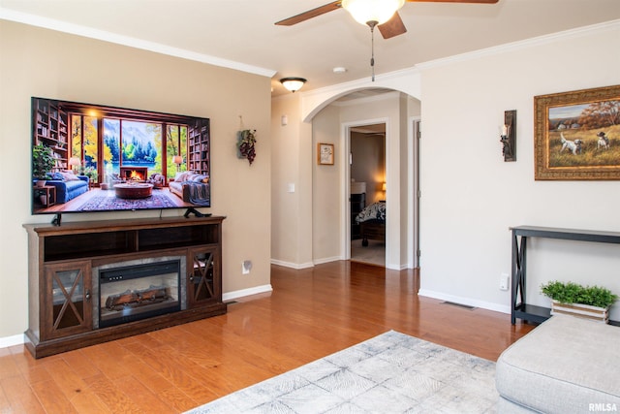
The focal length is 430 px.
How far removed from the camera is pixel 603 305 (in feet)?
10.7

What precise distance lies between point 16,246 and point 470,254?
12.9 ft

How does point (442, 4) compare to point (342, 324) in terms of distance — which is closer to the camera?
point (442, 4)

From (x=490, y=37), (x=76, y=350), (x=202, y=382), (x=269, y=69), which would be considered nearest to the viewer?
(x=202, y=382)

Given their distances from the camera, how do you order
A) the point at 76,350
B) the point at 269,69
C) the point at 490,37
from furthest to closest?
the point at 269,69 > the point at 490,37 > the point at 76,350

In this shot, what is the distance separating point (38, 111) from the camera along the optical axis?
314 centimetres

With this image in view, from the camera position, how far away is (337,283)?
203 inches

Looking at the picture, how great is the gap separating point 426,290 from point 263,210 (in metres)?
1.99

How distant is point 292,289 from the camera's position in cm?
489

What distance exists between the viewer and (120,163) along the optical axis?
3572mm

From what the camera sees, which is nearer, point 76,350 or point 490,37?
point 76,350

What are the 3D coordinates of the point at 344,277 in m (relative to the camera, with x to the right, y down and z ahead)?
(0.44, 0.91, 5.48)

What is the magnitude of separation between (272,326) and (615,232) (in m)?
2.82

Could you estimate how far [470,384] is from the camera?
8.25ft

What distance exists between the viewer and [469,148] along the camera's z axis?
13.7 ft

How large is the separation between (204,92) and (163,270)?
5.92ft

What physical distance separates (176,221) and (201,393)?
1.60m

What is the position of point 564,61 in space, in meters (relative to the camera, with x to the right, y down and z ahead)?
(2.15, -1.23, 3.59)

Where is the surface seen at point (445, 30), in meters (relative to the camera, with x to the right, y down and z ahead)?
(1.11, -1.45, 3.50)

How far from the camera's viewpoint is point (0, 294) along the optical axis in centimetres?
314

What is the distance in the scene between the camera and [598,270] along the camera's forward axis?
3459 millimetres

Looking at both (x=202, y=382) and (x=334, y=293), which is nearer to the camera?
(x=202, y=382)

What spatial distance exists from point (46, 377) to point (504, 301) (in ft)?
12.2
